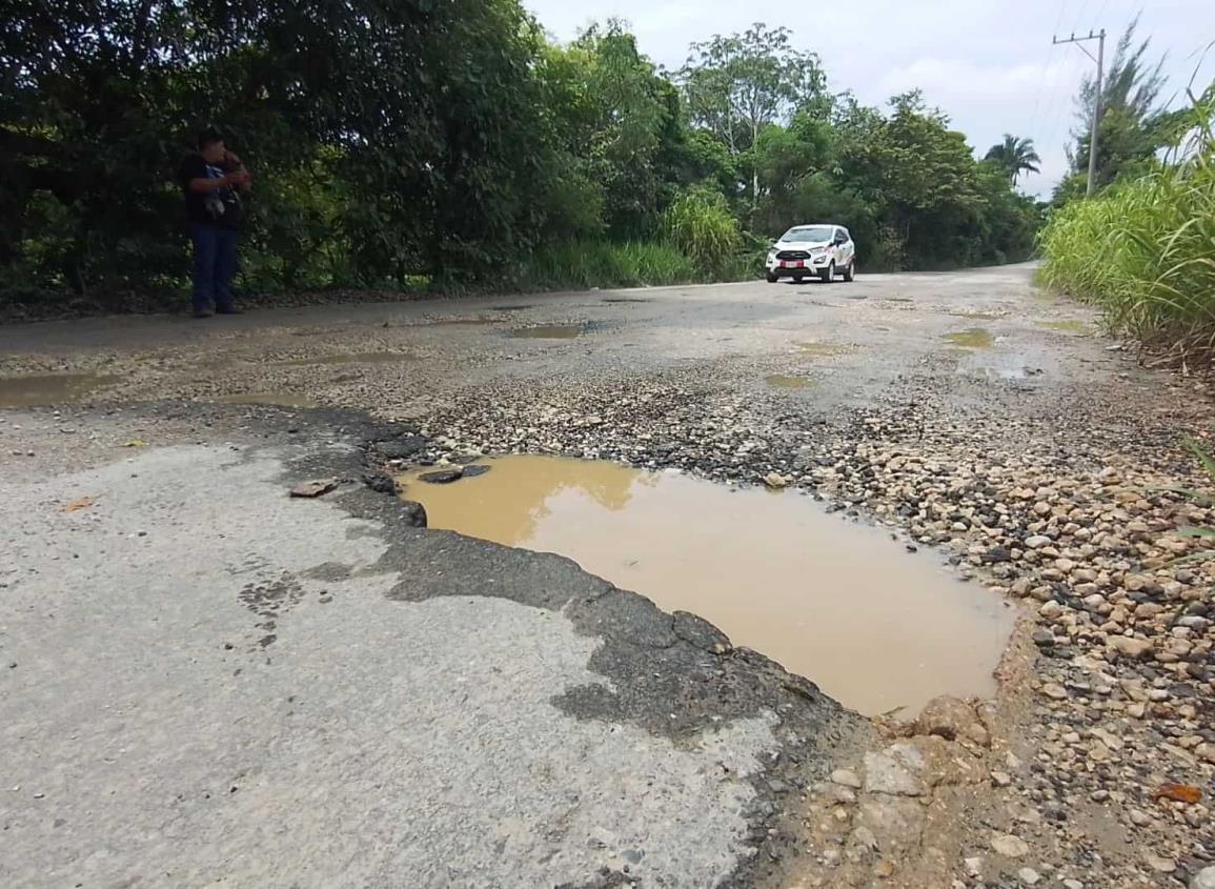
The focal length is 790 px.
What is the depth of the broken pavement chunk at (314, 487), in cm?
255.9
